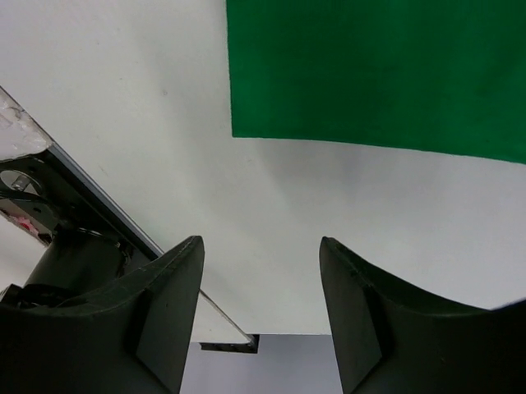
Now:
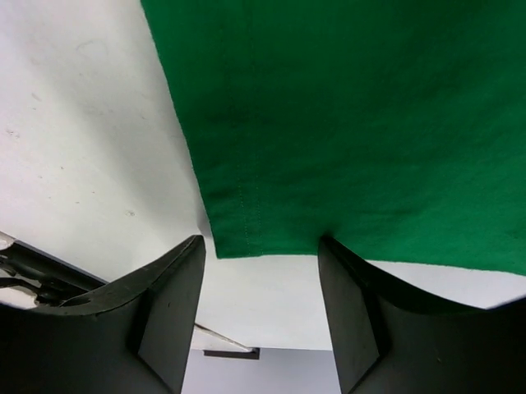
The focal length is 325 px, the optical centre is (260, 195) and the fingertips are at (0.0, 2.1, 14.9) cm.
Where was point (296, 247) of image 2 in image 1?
[305, 128]
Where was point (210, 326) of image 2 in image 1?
[213, 298]
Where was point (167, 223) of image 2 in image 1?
[193, 106]
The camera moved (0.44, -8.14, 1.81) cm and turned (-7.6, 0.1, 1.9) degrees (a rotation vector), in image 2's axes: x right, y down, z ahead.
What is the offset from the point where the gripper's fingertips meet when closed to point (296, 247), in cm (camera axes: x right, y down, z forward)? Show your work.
Match in image 1: (305, 128)
Lens distortion: small
Corrected for the turn = (305, 128) rotated by (7.6, -0.1, -1.9) degrees = (303, 80)
Disparity in y = 80 - 247 = -167 px
Pixels from centre = 80 - 195 = -115 px
Depth = (focal length * move down - pixels from centre * move ahead) / disparity = (325 * (-8.14) - (-115) * 1.81) / (-167) = (-2645.5 - (-208.15)) / (-167) = -2437.35 / (-167) = 14.6 cm
Right of the camera = (x - centre x) * depth / focal length = (296 - 260) * 14.6 / 325 = 1.6 cm
Down from the camera = (y - centre y) * depth / focal length = (247 - 195) * 14.6 / 325 = 2.3 cm
From the fingertips = (right, down, depth) - fingertips = (1.6, 2.3, 14.6) - (0.0, 2.1, 14.9) = (1.6, 0.2, -0.3) cm
Would closing now pinch that exact spot? yes
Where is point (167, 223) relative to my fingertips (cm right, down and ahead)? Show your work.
Match in image 1: (193, 106)
Lens distortion: small
Corrected for the turn = (193, 106) rotated by (7.6, -0.1, -1.9) degrees = (185, 60)
Disparity in y = 60 - 223 = -163 px
Pixels from centre = 60 - 195 = -135 px
Depth = (focal length * move down - pixels from centre * move ahead) / disparity = (325 * (-8.14) - (-135) * 1.81) / (-163) = (-2645.5 - (-244.35)) / (-163) = -2401.15 / (-163) = 14.7 cm
Right of the camera = (x - centre x) * depth / focal length = (167 - 260) * 14.7 / 325 = -4.2 cm
Down from the camera = (y - centre y) * depth / focal length = (223 - 195) * 14.7 / 325 = 1.3 cm
From the fingertips = (right, down, depth) - fingertips = (-4.2, 1.3, 14.7) - (0.0, 2.1, 14.9) = (-4.2, -0.8, -0.2) cm
Would closing now pinch that exact spot? maybe
